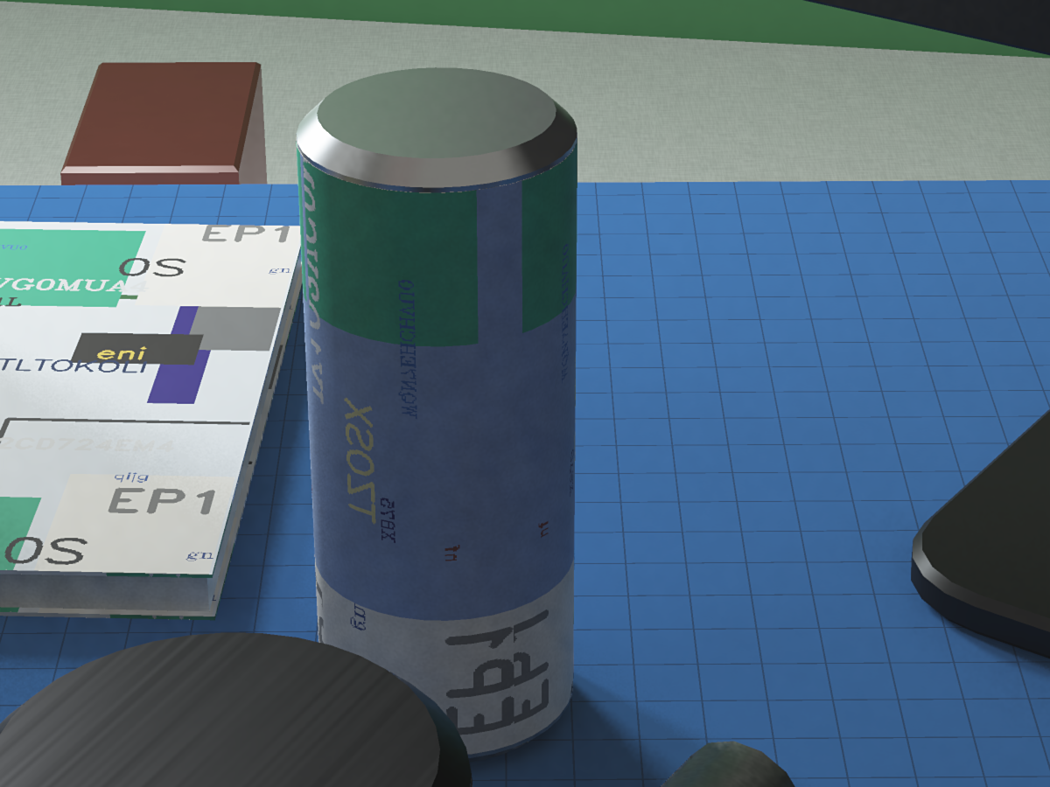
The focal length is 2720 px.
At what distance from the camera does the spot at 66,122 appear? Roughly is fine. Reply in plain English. The spot at 66,122 sits about 321 cm away.
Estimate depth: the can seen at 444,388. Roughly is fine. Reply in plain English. 51 cm, roughly.
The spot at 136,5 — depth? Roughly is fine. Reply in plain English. I'd say 355 cm.
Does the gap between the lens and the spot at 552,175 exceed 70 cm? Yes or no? no
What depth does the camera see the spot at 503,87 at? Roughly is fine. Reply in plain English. Around 52 cm.
